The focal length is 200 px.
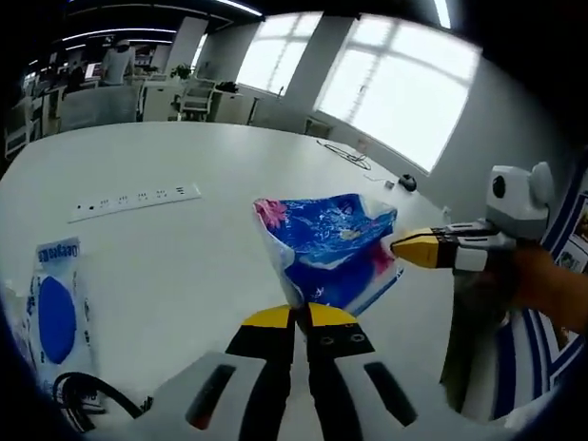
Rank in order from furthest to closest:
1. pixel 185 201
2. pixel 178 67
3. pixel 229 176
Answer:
1. pixel 178 67
2. pixel 229 176
3. pixel 185 201

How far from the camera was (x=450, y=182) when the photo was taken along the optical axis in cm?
154.2

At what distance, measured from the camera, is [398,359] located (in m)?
0.22

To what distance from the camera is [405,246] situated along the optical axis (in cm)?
15.2

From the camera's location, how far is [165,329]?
162 mm

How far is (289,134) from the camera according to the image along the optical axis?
1.15m

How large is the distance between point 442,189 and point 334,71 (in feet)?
6.67

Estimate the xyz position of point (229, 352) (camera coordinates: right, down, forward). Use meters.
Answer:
(-0.026, 0.053, 0.065)

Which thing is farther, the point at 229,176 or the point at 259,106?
the point at 259,106

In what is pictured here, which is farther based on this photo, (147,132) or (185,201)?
(147,132)

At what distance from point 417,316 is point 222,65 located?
227.54 inches

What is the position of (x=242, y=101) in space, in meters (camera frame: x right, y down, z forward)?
(-0.869, -1.953, 2.801)

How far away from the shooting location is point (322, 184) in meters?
0.66

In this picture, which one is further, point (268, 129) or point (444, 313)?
point (268, 129)

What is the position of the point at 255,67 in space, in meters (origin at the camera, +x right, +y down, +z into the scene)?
(-0.797, -3.025, 3.088)

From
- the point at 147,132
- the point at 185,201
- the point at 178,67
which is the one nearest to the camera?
the point at 185,201

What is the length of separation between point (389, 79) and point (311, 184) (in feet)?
7.06

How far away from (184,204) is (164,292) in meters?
0.18

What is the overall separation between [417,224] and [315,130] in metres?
1.85

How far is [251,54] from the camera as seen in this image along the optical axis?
10.066 feet

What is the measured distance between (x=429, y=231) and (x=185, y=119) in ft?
11.11

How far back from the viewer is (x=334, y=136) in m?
2.35

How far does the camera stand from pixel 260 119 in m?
1.35
